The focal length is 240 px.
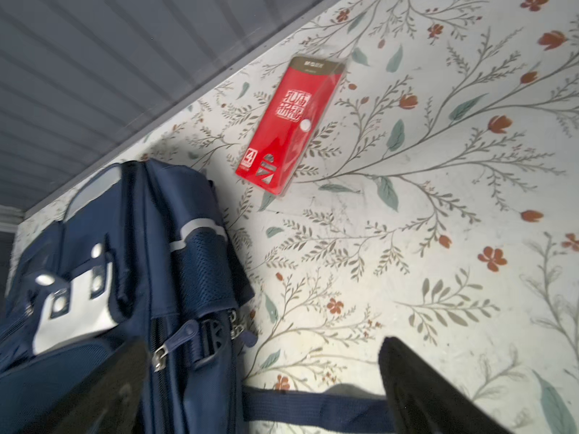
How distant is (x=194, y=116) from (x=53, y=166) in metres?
0.401

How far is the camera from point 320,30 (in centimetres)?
31.7

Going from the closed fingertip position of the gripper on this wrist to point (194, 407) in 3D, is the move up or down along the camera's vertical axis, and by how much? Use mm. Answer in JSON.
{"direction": "down", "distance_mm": 96}

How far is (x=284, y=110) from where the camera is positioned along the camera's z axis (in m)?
0.302

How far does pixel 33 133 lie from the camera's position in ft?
1.353

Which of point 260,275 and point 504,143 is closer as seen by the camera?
point 504,143

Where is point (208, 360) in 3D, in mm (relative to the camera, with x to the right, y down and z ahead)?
(-70, 116, 206)

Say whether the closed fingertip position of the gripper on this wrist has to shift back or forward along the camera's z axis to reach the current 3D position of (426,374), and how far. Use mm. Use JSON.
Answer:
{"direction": "back", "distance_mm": 18}

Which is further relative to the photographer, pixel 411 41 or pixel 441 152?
pixel 411 41

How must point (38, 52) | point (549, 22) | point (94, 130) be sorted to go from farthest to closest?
point (94, 130), point (38, 52), point (549, 22)

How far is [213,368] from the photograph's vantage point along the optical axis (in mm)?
205

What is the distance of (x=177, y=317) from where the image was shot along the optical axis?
0.691 ft

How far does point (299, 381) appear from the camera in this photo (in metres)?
0.239

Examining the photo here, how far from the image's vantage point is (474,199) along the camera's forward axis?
0.711ft

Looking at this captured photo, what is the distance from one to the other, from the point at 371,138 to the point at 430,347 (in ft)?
0.603

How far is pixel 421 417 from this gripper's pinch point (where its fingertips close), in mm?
54

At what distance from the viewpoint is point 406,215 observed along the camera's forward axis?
0.234 m

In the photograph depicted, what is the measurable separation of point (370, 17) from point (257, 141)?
7.38 inches

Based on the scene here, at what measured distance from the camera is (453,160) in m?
0.228

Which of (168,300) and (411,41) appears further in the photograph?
(411,41)

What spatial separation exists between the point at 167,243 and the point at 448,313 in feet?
0.830

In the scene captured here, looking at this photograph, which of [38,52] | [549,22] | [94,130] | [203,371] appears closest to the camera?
[203,371]

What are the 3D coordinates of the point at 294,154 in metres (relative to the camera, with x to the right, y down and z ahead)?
(0.004, -0.068, 0.283)

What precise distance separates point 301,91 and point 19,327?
0.415 metres

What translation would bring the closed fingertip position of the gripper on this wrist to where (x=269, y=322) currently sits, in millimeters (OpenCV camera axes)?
(-13, 57, 167)

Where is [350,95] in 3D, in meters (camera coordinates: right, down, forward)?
(0.067, -0.130, 0.282)

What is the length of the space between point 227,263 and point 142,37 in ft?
1.082
